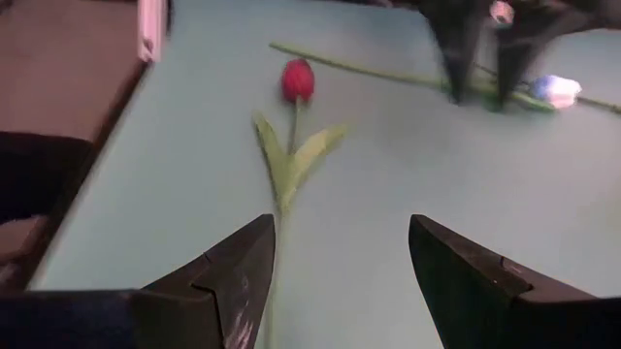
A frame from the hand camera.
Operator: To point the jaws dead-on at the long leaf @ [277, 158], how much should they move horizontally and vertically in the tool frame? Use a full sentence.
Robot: In the gripper's own frame, pointing the fingers straight at the long leaf @ [277, 158] calls for a shift of 4.3 centimetres to the left and 2.4 centimetres down.
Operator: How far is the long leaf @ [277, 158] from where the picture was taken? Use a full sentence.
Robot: Along the camera's viewing axis, the long leaf @ [277, 158] is 26.7 centimetres out.
